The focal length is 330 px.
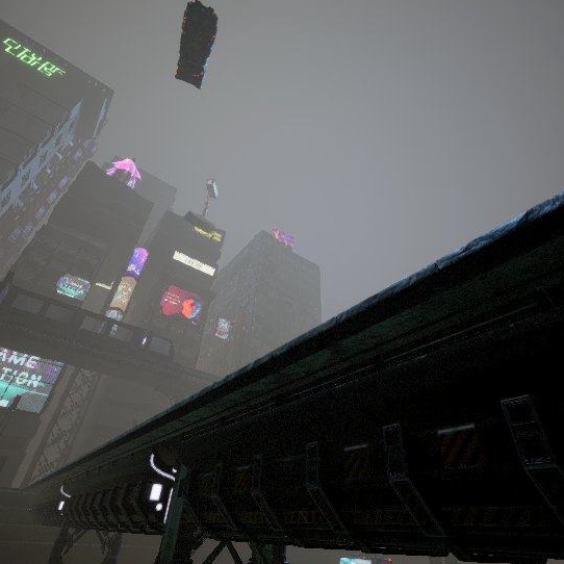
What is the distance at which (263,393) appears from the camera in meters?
6.04

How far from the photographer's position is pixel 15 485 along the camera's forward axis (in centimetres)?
6584

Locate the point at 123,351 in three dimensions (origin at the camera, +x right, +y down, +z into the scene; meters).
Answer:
(-16.35, 7.02, 35.17)

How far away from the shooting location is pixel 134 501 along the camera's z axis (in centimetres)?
922

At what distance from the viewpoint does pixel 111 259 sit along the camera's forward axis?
5816cm

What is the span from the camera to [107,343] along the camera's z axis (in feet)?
113

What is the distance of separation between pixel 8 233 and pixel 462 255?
8891 cm

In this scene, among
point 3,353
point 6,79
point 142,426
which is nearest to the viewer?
point 142,426

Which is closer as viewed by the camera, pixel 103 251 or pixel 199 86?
pixel 199 86

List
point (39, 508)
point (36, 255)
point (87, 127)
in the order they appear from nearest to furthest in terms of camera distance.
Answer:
point (39, 508) → point (36, 255) → point (87, 127)

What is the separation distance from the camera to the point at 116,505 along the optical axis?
1099 cm

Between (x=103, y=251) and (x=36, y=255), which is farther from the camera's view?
(x=103, y=251)

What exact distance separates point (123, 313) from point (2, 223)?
44.3 m

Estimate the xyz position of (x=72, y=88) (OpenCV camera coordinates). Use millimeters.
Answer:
(-41847, -38904, 64912)

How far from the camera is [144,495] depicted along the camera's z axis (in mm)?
9168

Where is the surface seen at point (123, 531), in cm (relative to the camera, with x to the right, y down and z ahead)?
(-537, 843, 1193)

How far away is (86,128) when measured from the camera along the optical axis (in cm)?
7387

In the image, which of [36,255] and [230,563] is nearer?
[230,563]

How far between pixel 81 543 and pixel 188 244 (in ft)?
140

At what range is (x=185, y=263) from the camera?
57.0 metres

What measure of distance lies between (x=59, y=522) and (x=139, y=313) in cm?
3952

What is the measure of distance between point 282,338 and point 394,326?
193 ft

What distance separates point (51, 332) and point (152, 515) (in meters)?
29.2
